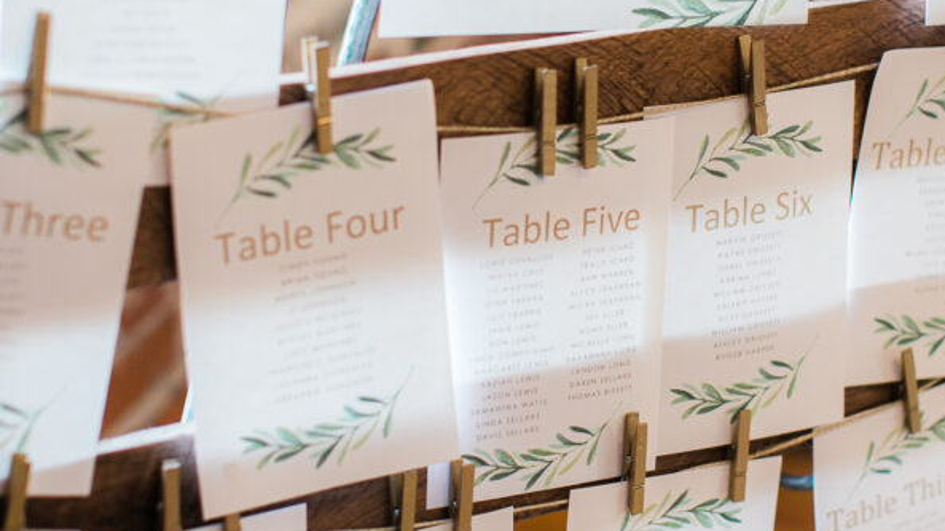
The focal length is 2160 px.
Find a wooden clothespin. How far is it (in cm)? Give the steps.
Position in the image: (39, 77)
Edge pixels: (32, 133), (42, 15)
Span in pixels = √((42 - 32)² + (133 - 15)²) = 118 px
True span ≈ 4.5 cm
Distance from the camera = focal length · true span / span in pixels = 2160 · 4.5 / 118 = 82.4 cm
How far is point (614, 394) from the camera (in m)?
0.978
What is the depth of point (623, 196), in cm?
95.5
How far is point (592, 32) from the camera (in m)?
0.949
